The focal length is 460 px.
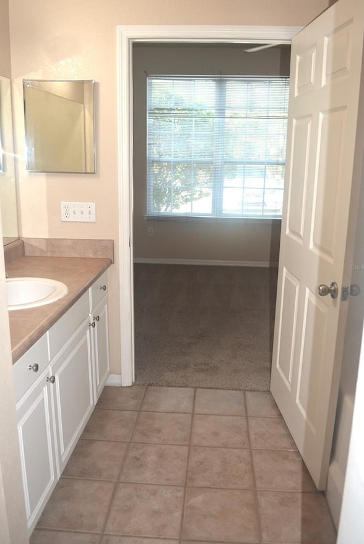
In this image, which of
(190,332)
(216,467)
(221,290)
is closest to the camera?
(216,467)

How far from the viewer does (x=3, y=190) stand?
2.55 meters

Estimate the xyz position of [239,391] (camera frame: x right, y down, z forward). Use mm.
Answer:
(366, 766, 2962)

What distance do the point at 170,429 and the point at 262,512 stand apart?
723mm

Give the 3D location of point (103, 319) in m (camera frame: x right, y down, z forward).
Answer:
(-0.46, 0.28, 2.71)

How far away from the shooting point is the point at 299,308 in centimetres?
233

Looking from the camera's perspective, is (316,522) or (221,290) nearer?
(316,522)

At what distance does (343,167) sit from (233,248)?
14.2 feet

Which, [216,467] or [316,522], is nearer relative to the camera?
[316,522]

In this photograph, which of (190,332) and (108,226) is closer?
(108,226)

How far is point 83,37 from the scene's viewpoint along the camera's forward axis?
2479mm

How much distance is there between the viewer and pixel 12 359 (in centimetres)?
140

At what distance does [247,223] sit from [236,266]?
591 millimetres

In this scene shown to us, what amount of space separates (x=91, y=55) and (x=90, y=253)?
1099 millimetres

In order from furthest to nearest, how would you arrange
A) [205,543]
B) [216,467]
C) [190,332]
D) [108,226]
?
[190,332]
[108,226]
[216,467]
[205,543]

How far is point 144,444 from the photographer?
2.40 m

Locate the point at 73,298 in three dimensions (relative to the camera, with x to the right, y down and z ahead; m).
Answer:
(-0.47, 0.11, 2.00)

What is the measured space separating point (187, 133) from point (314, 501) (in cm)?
472

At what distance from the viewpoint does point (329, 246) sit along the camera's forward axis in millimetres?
1948

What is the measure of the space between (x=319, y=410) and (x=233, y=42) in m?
1.96

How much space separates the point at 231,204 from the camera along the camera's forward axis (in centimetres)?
600

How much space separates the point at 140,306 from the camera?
177 inches

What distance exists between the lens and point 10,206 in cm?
264
